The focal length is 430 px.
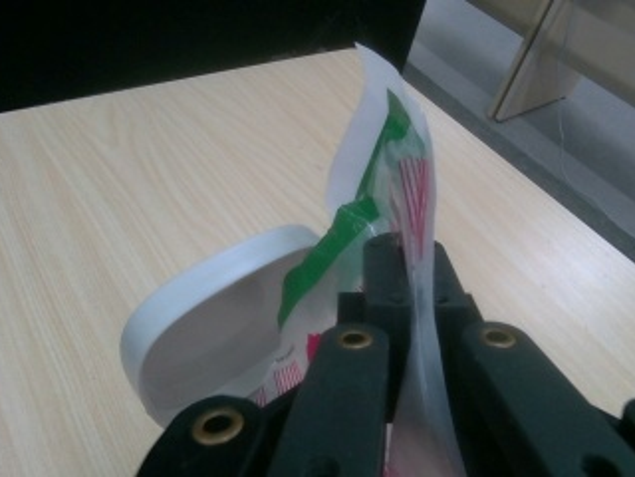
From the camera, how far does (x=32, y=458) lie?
9.66 inches

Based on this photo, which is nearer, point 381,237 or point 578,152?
point 381,237

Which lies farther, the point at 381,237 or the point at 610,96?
the point at 610,96

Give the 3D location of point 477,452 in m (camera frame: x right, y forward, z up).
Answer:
(0.024, 0.063, -0.032)

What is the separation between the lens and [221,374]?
0.164 metres

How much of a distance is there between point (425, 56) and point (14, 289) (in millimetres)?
2151

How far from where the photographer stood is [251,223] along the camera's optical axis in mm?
370

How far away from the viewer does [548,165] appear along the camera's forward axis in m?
1.669

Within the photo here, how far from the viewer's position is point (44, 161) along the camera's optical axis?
385 mm

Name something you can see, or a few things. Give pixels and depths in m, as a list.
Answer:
- white round bowl (207, 336): 0.138 m

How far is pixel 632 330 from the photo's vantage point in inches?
13.67

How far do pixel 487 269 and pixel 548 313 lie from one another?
62 millimetres

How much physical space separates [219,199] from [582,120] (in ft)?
6.943

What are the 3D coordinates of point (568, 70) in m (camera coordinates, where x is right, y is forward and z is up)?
(1.095, 1.776, 0.733)

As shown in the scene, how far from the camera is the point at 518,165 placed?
1.638 m

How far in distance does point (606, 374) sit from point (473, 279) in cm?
12.5

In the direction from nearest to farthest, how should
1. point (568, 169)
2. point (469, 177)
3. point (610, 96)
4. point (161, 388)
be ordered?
1. point (161, 388)
2. point (469, 177)
3. point (568, 169)
4. point (610, 96)

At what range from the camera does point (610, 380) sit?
0.314m
